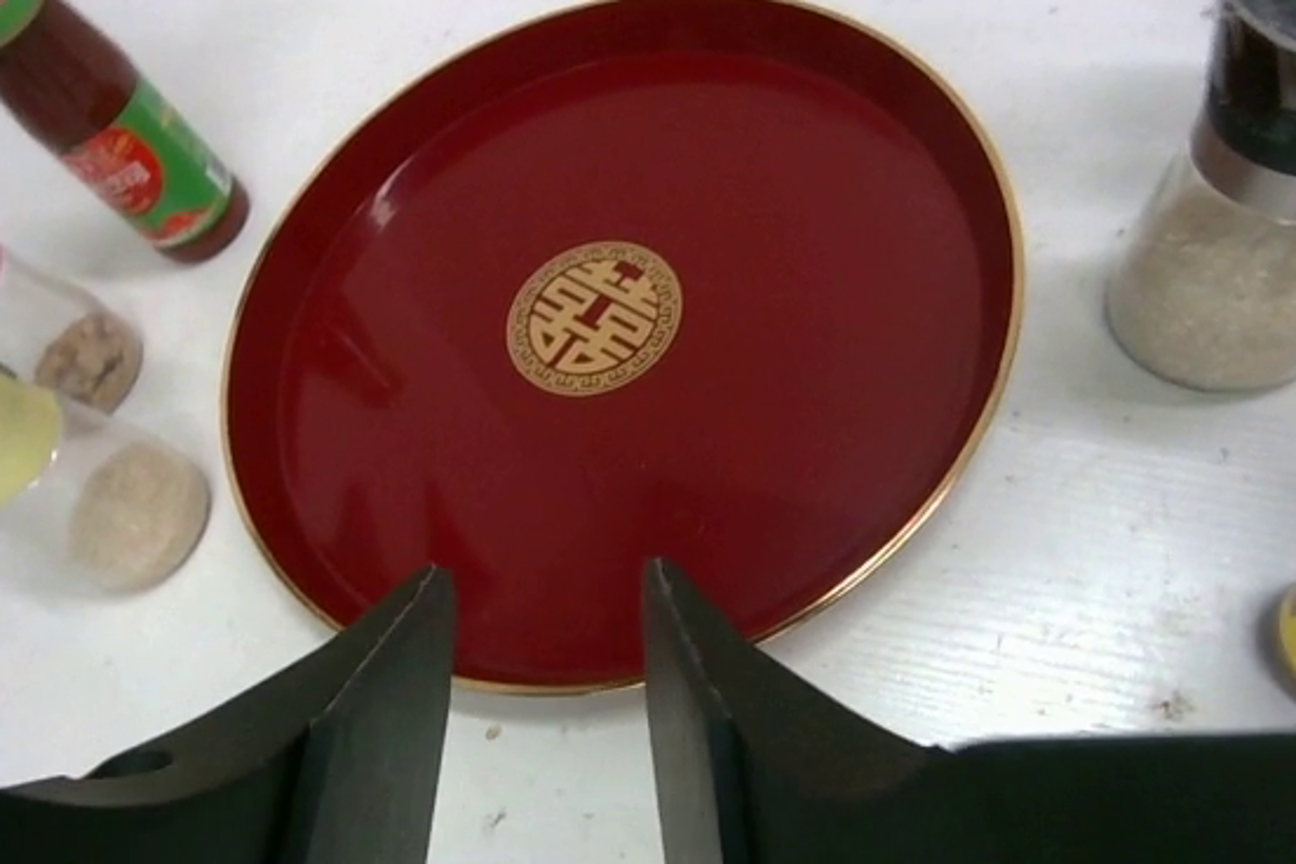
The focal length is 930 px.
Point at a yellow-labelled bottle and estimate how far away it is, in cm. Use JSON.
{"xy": [73, 480], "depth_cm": 32.2}
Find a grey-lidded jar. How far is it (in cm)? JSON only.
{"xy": [1217, 289], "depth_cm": 24.9}
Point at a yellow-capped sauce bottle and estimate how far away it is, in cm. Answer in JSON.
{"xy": [52, 69], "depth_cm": 35.7}
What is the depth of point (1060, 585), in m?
0.272
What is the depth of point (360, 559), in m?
0.344
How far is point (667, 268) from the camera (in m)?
0.359
